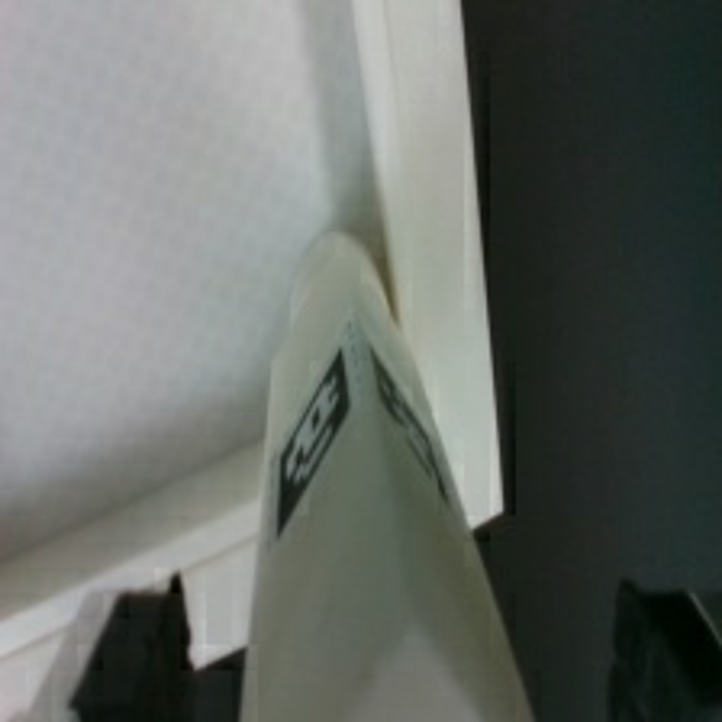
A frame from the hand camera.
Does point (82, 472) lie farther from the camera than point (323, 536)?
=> yes
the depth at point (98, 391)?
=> roughly 0.177 metres
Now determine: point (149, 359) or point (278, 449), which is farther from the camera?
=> point (149, 359)
